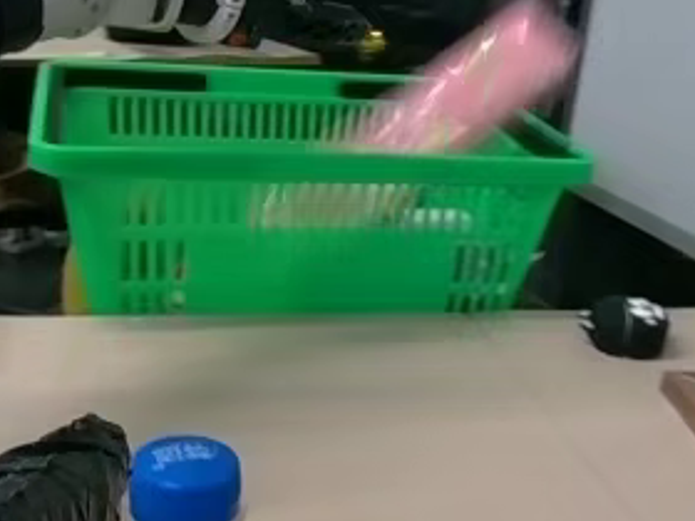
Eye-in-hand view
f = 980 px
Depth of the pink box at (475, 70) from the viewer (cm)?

69.3 centimetres

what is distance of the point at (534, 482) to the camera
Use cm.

49.3 centimetres

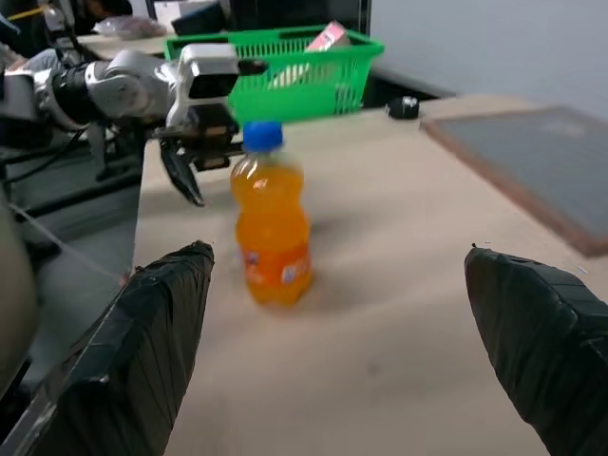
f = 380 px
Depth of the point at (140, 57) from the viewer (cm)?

37.1 centimetres

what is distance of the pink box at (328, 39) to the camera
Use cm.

68.8 centimetres

